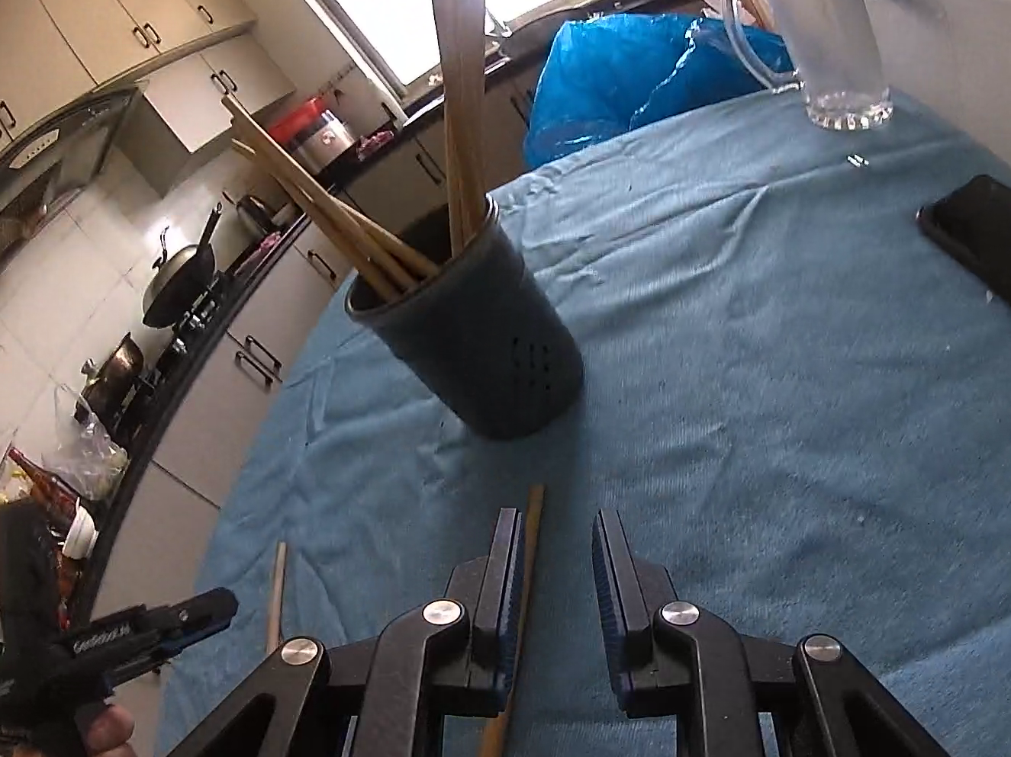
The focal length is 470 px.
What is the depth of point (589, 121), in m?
0.62
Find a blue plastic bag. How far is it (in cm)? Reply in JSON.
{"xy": [614, 75], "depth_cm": 59.1}
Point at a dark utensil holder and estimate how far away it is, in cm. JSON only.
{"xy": [478, 332], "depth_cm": 19.0}
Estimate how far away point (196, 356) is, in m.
0.89
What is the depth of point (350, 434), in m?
0.33
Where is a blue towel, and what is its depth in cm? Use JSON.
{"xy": [813, 418], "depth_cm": 16.3}
